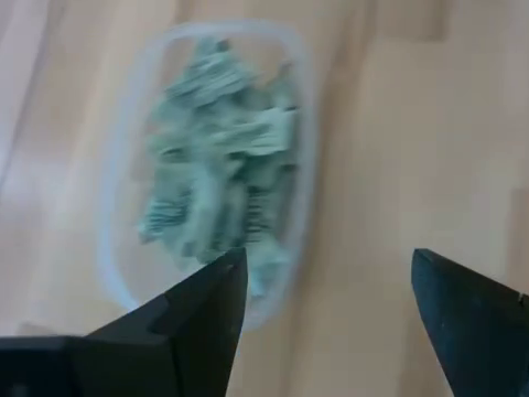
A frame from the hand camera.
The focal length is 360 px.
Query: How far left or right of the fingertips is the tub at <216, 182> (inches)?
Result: Roughly 1.8 inches to the left for the tub at <216, 182>.
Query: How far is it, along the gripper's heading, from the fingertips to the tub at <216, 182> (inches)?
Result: Approximately 2.2 inches.
